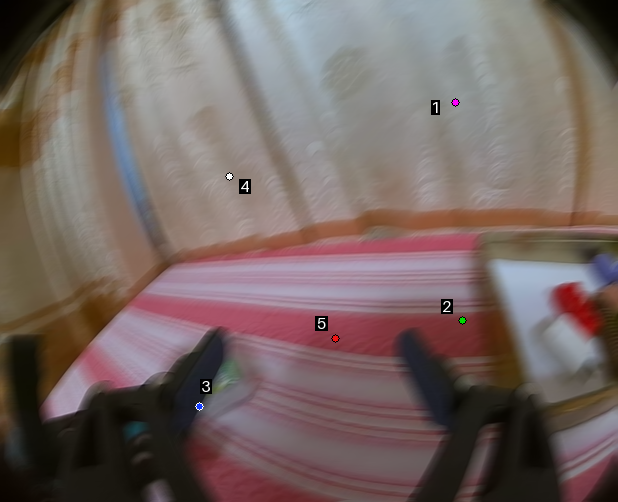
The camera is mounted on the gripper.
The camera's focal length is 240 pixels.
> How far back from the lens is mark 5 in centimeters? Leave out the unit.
21.9
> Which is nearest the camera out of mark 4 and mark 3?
mark 3
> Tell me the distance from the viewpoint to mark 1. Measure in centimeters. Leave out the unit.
22.4
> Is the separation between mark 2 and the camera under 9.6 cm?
no
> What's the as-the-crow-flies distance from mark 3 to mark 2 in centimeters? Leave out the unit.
21.8
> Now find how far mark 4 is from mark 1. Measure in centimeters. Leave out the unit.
38.3
